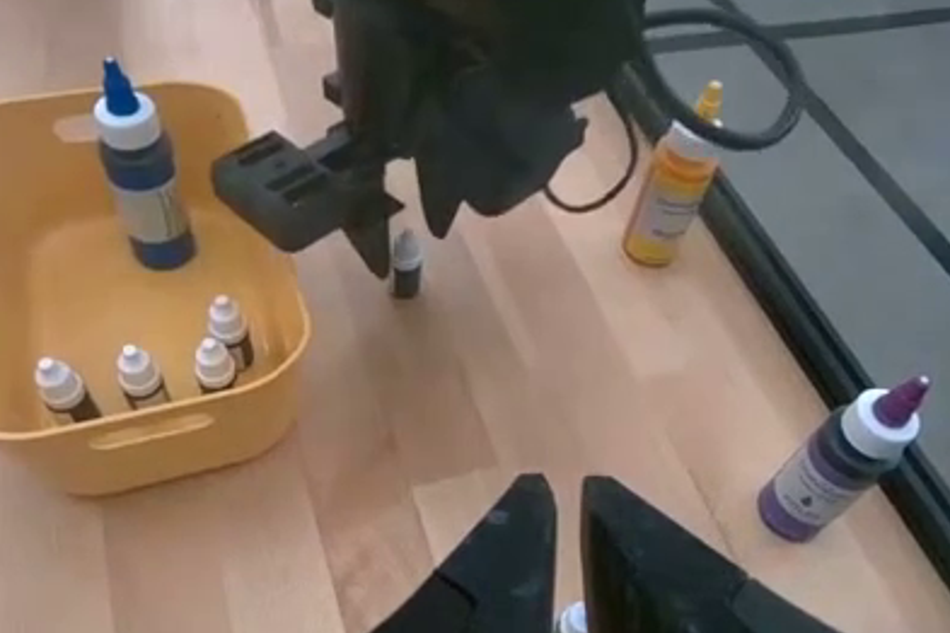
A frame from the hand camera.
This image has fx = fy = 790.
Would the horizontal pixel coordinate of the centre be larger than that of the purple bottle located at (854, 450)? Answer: no
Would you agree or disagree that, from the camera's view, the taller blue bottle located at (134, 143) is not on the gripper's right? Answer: agree
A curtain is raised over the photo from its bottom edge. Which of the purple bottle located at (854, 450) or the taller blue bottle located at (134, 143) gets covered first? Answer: the purple bottle
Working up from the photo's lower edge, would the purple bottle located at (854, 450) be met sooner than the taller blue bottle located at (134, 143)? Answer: yes
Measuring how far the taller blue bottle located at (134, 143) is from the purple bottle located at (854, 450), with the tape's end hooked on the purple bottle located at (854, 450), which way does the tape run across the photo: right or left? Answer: left
